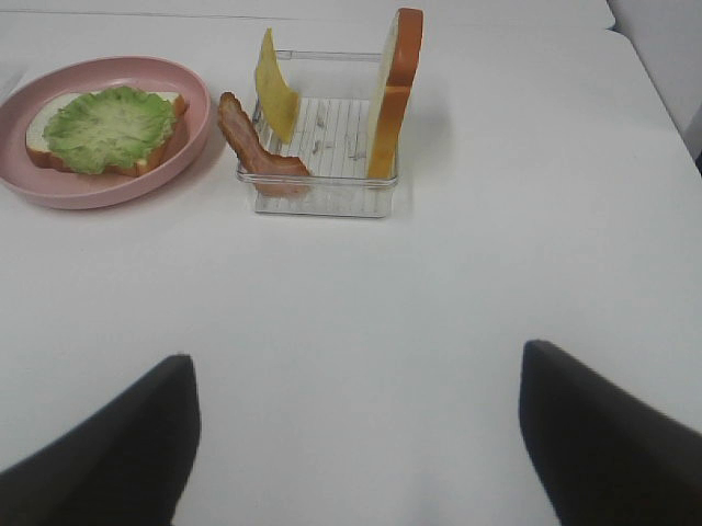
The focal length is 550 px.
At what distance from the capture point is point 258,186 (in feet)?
1.493

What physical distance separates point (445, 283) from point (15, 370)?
12.39 inches

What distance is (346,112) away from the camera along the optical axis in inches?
22.50

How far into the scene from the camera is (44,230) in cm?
46.7

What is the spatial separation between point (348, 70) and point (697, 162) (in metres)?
0.355

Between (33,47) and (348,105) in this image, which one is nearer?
(348,105)

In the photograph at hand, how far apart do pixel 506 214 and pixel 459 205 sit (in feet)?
0.134

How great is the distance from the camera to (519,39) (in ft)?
2.155

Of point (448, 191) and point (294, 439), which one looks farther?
point (448, 191)

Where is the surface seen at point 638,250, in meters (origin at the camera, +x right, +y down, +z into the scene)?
(0.234, 0.006, 0.448)

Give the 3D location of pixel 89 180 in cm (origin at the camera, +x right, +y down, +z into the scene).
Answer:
(-23.5, -5.6, 49.8)

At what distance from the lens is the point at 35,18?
2.286 ft

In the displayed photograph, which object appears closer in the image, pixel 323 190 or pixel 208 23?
pixel 323 190

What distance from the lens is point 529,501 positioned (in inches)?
12.85

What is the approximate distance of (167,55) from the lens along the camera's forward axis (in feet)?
2.106

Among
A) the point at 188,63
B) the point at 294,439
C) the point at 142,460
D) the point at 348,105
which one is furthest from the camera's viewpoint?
the point at 188,63

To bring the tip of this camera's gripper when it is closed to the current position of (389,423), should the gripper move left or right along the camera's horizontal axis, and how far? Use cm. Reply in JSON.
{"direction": "right", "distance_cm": 2.5}

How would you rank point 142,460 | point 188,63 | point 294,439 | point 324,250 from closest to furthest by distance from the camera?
point 142,460 < point 294,439 < point 324,250 < point 188,63

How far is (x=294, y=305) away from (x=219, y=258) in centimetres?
7.9

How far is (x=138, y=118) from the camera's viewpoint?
20.18 inches

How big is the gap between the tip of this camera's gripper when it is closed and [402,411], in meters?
0.257

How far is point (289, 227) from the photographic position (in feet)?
1.537

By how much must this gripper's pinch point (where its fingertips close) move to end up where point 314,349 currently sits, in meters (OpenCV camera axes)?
(-0.026, 0.045, 0.272)

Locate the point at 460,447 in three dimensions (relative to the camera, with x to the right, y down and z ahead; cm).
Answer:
(6.9, 12.9, 34.7)

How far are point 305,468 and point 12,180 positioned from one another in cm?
36.8

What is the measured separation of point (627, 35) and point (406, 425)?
56.9 centimetres

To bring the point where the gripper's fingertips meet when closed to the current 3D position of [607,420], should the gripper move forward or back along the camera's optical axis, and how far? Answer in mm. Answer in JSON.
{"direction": "back", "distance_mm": 35}
